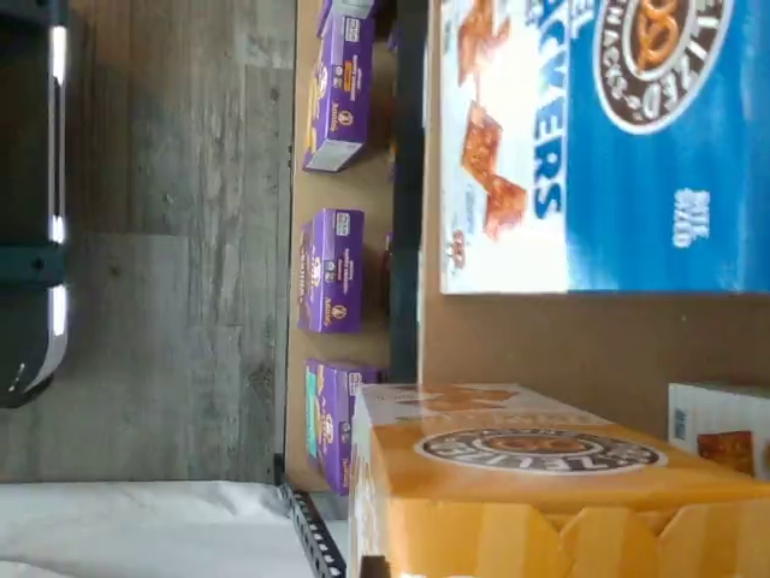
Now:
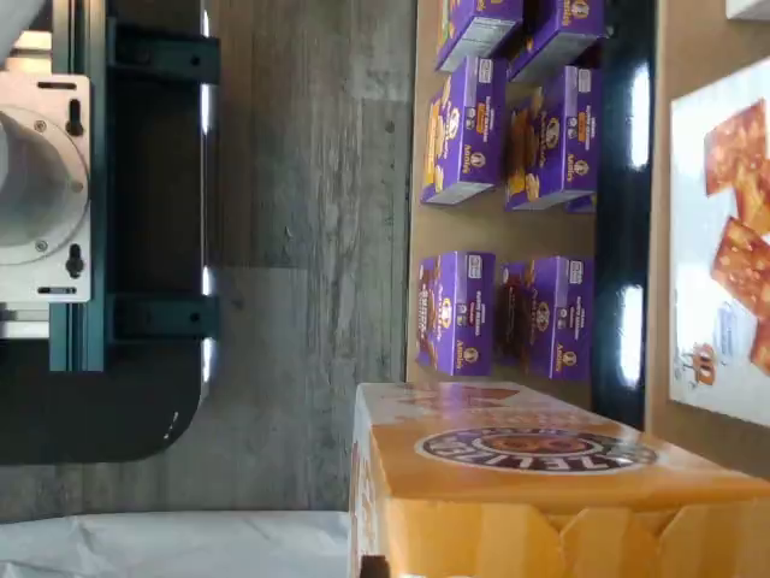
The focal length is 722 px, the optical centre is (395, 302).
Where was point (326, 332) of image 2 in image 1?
[209, 301]
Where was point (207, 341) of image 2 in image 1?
[57, 292]
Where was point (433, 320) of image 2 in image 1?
[308, 282]
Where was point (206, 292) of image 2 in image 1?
[57, 239]
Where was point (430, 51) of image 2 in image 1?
[311, 18]
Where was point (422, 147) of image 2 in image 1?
[303, 113]
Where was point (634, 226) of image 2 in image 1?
[416, 132]
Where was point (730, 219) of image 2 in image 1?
[472, 103]
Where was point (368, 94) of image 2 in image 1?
[252, 60]
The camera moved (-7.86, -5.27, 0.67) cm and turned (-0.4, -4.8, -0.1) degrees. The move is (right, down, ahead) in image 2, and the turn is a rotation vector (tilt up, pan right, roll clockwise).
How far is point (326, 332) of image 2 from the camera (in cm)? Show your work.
Match in image 1: (209, 301)
Lens distortion: small
With the camera's turn undone = (209, 301) rotated by (0.4, 4.8, 0.1) degrees = (272, 296)
Disparity in x = 272 - 326 = -54 px
Pixels from centre = 272 - 395 = -123 px
Depth = (focal length · move right - pixels from centre · move ahead) / disparity = (722 · (-7.86) - (-123) · 0.67) / (-54) = (-5674.92 - (-82.41)) / (-54) = -5592.51 / (-54) = 103.6 cm
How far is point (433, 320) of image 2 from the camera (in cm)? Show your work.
Match in image 1: (308, 282)
Lens distortion: small
With the camera's turn undone = (308, 282) rotated by (0.4, 4.8, 0.1) degrees = (369, 277)
Disparity in x = 369 - 433 = -64 px
Pixels from centre = 369 - 395 = -26 px
Depth = (focal length · move right - pixels from centre · move ahead) / disparity = (722 · (-7.86) - (-26) · 0.67) / (-64) = (-5674.92 - (-17.42)) / (-64) = -5657.5 / (-64) = 88.4 cm
